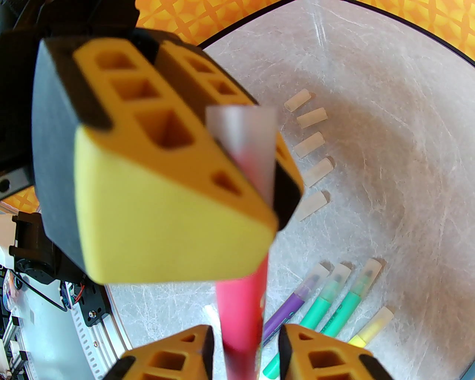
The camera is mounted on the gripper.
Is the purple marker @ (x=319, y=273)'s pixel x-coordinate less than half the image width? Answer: No.
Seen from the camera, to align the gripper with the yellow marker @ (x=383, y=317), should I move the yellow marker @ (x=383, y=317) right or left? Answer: Left.
